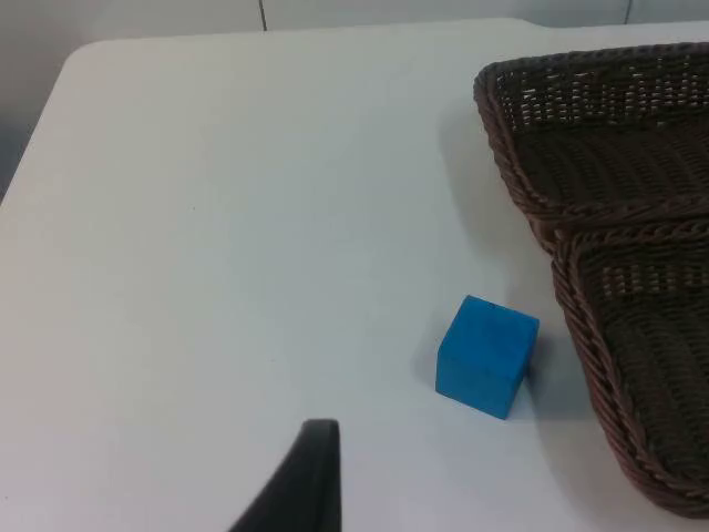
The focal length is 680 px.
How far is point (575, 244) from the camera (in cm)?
44.6
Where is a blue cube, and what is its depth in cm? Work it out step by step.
Position in the image: (485, 355)
Opposite edges: (464, 403), (504, 307)
Apparent size = √((504 - 464)² + (403 - 307)²) = 104 px
Physical size ≈ 6.7 cm
Distance = focal length · physical size / apparent size = 680 · 6.7 / 104 = 43.8 cm
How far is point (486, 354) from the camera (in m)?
0.412
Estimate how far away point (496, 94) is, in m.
0.550
